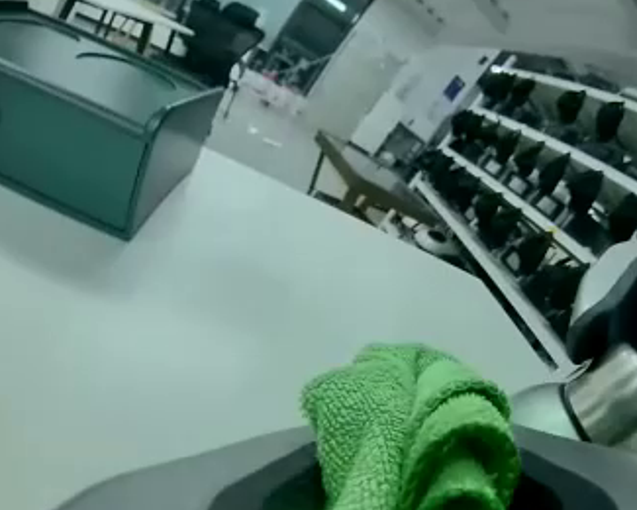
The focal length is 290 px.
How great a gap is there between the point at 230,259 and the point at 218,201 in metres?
0.08

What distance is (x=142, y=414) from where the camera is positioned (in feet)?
0.38

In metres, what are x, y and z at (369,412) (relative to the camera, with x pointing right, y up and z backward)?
(0.012, -0.041, -0.070)

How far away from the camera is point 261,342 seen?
180 millimetres

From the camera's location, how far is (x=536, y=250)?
120.8cm

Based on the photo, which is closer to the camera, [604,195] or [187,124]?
[187,124]

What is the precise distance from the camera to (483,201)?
1.59 m

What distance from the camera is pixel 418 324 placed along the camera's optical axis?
284 millimetres

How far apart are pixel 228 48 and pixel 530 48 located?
3104mm

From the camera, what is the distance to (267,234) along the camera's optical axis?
0.916ft

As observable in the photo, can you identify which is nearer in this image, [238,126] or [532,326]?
[532,326]

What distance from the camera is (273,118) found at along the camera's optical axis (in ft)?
13.37

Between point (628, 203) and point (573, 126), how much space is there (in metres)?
0.78

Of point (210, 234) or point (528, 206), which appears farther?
point (528, 206)

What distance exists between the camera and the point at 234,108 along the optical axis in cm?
351.4

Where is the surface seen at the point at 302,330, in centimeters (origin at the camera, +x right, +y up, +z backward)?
(-1.2, -5.2, -20.5)

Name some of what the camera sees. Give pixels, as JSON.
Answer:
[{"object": "container", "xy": [624, 401]}]

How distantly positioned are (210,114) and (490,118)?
88.26 inches
